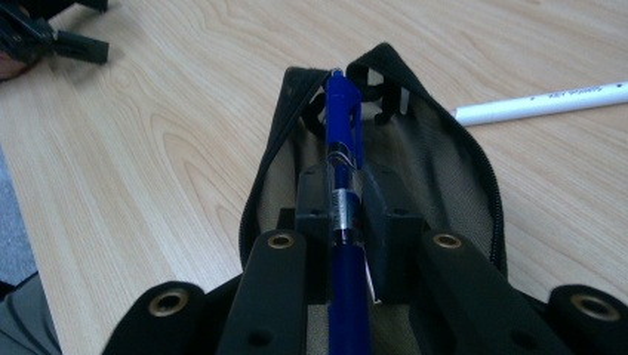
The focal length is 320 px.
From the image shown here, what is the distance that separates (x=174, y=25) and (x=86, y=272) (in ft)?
0.813

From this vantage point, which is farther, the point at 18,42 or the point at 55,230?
the point at 18,42

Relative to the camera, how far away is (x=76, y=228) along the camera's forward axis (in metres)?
0.235

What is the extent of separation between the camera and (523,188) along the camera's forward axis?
0.185 m

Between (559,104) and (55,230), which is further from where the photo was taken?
(55,230)

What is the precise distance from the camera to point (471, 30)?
24.8 centimetres

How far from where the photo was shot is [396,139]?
0.710ft

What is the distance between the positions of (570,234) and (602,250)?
0.047ft

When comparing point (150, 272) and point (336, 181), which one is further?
point (150, 272)

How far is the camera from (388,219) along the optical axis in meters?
0.075

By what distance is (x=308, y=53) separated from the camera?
270 millimetres

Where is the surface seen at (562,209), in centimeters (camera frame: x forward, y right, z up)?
(17.6, 13.8, -1.7)

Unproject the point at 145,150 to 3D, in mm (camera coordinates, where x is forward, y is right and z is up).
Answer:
(257, -134, 23)

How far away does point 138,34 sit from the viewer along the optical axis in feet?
1.098

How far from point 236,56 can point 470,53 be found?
0.192 meters

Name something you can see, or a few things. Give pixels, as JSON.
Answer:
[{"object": "blue pen", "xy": [342, 139]}, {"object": "open black pouch", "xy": [445, 156]}]

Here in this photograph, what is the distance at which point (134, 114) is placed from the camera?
0.279 metres

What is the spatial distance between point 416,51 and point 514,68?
0.069 m
